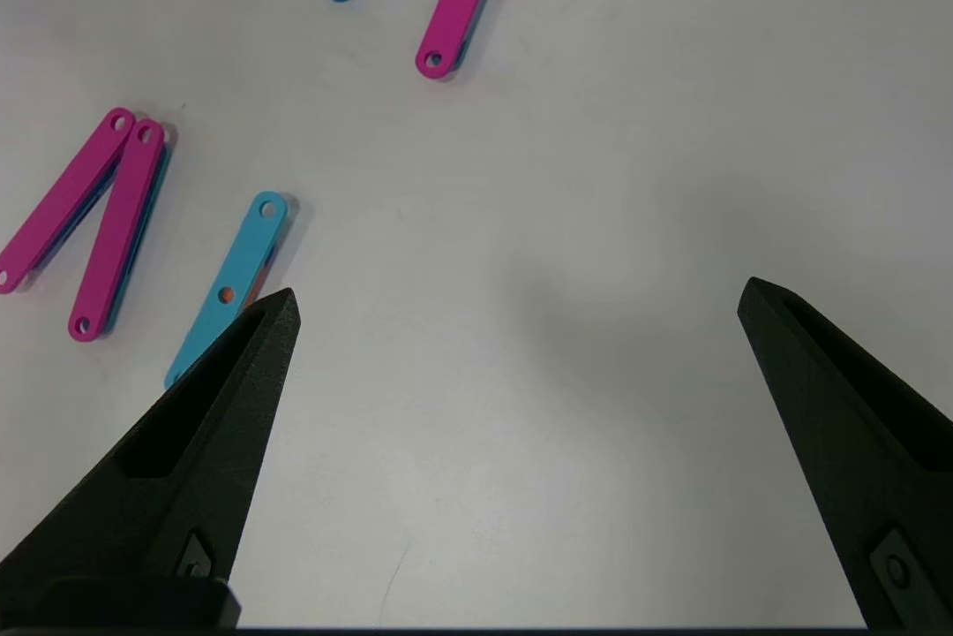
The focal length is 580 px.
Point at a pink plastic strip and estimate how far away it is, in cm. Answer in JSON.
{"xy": [147, 135], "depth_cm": 32.6}
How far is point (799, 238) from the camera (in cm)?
26.7
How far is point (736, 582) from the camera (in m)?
0.253
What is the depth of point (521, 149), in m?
0.295
